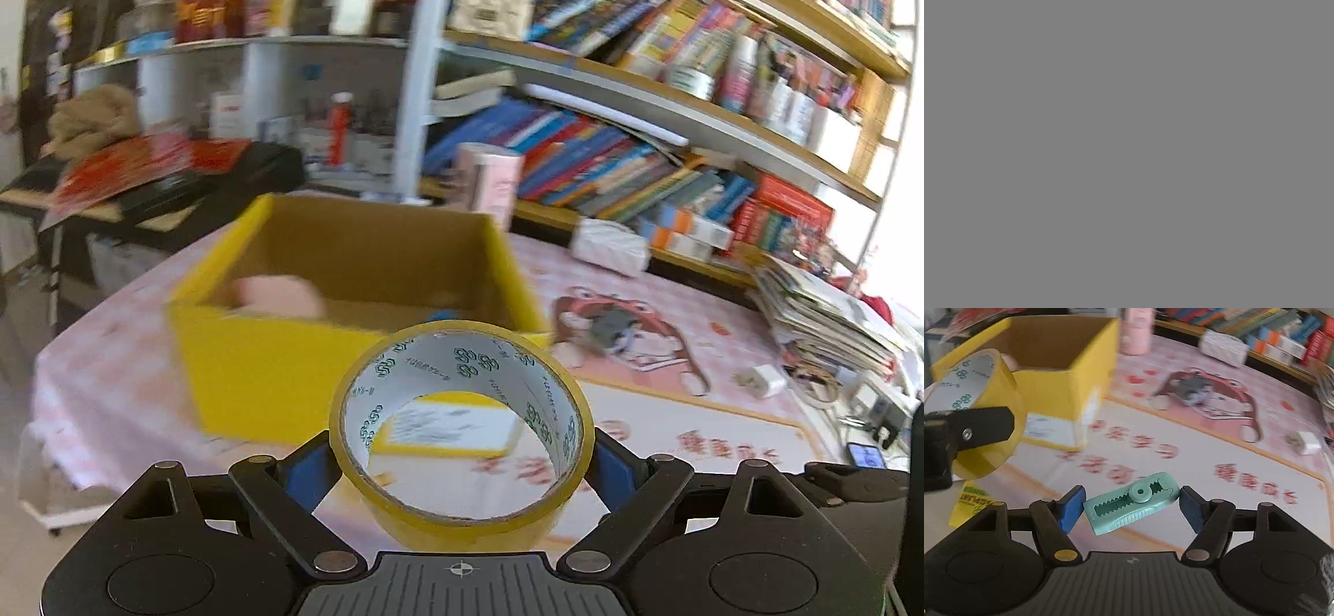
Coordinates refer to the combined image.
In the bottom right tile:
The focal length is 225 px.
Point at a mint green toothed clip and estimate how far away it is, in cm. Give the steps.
Position in the image: (1132, 503)
Edges: (1126, 485), (1140, 519)
Apparent size = sqrt((1140 - 1126)**2 + (519 - 485)**2) = 37 px
True size ~ 2.2 cm
Depth = focal length * true size / apparent size = 225 * 2.2 / 37 = 13.4 cm
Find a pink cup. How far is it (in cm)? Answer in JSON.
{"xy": [1139, 321], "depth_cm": 46.5}
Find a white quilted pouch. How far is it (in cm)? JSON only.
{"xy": [1223, 347], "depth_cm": 52.0}
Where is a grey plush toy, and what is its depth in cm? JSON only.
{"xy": [1192, 389], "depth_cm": 35.9}
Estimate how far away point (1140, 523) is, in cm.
23.2
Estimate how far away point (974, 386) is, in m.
0.15
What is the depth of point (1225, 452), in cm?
31.8
